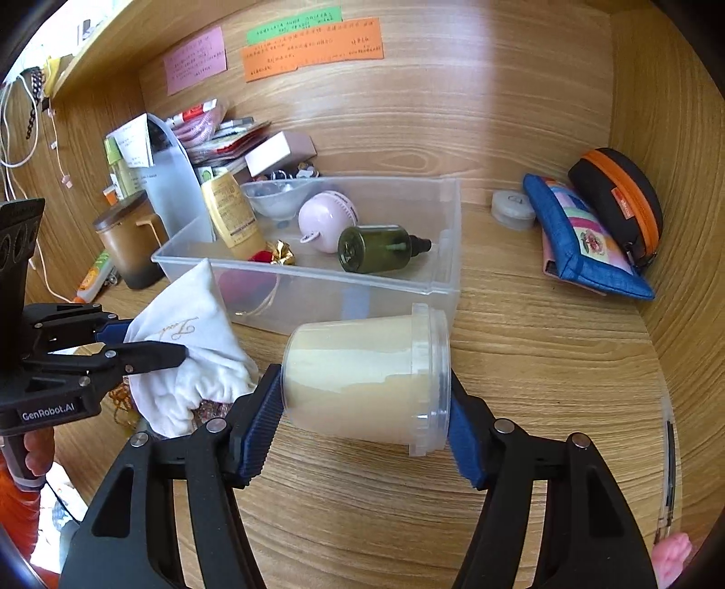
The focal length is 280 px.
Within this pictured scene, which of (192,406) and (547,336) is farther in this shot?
(547,336)

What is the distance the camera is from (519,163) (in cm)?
29.8

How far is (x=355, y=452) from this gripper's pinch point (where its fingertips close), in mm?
58

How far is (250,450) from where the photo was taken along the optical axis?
2.76 inches

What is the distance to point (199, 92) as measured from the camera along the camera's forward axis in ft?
1.037

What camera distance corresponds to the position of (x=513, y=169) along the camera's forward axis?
0.307 meters

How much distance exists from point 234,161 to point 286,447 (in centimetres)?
34.4

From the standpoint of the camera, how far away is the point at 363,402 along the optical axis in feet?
0.306

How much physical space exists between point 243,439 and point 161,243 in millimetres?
304

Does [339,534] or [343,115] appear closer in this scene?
[339,534]

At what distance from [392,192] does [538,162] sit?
0.738 ft

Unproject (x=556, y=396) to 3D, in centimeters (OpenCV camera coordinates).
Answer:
(14.1, 6.7, 15.4)

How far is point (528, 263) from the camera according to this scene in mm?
260

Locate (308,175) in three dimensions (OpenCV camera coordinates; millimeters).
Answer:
(-66, -168, 342)

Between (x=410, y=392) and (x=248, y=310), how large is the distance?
0.537ft

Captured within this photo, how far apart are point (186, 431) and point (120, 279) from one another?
0.365 metres

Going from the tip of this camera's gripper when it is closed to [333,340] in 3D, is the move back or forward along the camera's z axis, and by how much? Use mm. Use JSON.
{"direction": "back", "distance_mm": 21}

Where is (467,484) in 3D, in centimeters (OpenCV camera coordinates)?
(6.2, 10.5, 12.6)

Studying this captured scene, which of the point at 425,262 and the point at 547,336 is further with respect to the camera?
the point at 425,262

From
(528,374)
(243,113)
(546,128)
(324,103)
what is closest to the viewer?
(528,374)

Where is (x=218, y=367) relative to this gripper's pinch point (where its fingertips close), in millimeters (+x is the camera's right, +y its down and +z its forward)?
(-83, 2, 17)

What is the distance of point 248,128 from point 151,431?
0.364 m

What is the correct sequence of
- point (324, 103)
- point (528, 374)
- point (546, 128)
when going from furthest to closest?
point (324, 103) → point (546, 128) → point (528, 374)

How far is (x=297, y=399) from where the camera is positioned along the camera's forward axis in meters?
0.103

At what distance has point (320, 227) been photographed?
0.841 feet

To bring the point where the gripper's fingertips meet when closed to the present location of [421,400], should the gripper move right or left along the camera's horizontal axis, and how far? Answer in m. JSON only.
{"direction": "right", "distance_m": 0.020}

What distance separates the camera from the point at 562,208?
0.217 meters
